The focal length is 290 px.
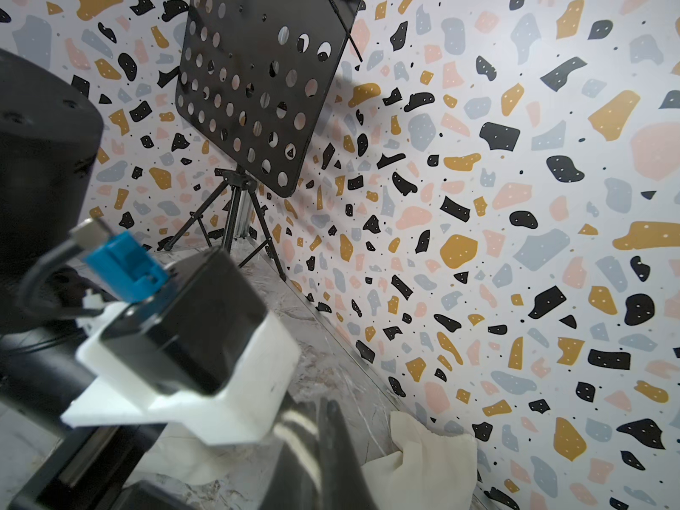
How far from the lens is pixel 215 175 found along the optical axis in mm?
763

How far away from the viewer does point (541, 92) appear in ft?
1.435

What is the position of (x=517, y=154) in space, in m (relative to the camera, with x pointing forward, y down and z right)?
(0.465, -0.145, 0.273)

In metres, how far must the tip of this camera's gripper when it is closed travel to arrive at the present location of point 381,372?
0.629

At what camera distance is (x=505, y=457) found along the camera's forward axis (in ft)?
1.781

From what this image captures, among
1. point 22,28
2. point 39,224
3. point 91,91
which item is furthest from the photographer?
point 91,91

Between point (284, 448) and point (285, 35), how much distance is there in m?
0.485

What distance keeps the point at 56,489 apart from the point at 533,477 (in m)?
0.664

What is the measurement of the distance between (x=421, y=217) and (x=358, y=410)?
379 millimetres

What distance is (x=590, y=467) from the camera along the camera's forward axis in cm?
46.8

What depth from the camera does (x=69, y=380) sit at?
0.390 ft

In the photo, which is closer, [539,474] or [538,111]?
[538,111]

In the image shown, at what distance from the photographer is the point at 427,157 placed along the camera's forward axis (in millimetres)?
544

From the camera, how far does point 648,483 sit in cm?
43.1

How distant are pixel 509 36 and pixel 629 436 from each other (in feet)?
1.845

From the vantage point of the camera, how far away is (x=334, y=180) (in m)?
0.677

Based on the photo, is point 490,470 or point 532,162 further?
point 490,470

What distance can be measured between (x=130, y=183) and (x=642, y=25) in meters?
0.886

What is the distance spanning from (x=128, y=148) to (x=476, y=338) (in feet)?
2.593

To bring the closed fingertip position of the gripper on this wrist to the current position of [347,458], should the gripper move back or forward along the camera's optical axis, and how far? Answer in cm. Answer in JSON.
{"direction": "back", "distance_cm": 2.7}

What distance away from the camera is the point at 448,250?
1.808 feet

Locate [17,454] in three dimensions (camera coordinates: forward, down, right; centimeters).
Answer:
(33.3, 23.6, -41.1)

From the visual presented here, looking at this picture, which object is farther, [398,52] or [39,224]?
[398,52]

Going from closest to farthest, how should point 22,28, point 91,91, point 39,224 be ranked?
1. point 39,224
2. point 22,28
3. point 91,91

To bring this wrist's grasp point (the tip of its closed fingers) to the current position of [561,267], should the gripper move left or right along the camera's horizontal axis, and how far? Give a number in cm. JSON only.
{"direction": "right", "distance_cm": 33.6}

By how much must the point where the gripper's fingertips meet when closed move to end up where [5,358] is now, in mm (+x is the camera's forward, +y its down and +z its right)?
(20, -8, -141)

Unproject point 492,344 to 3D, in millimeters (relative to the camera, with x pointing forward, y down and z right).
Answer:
(530, 148, 267)
